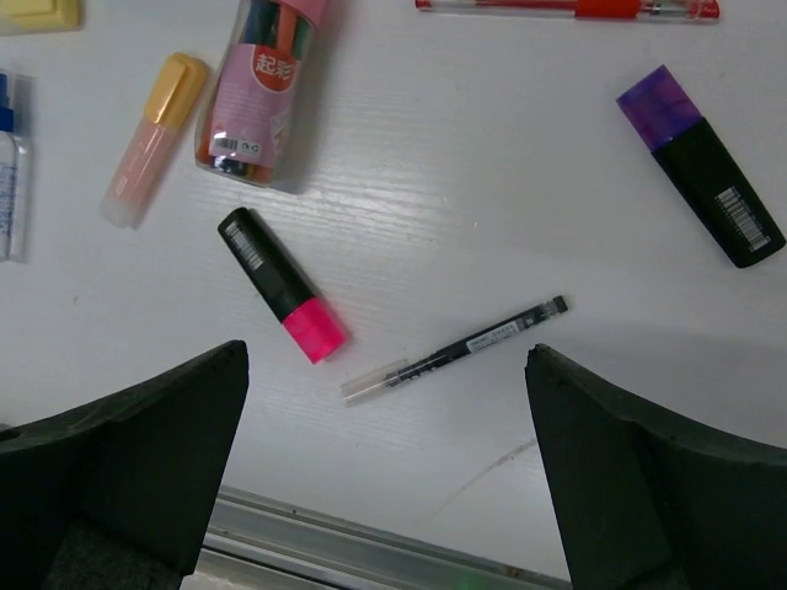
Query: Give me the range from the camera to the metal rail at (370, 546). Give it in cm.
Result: 30.8 centimetres
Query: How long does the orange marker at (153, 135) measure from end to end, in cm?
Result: 11.8 centimetres
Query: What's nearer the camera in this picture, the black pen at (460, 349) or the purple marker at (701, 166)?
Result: the purple marker
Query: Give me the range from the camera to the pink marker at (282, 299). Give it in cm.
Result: 28.7 centimetres
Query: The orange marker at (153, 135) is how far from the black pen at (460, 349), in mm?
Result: 231 millimetres
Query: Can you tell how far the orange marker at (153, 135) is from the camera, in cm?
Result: 29.9 centimetres
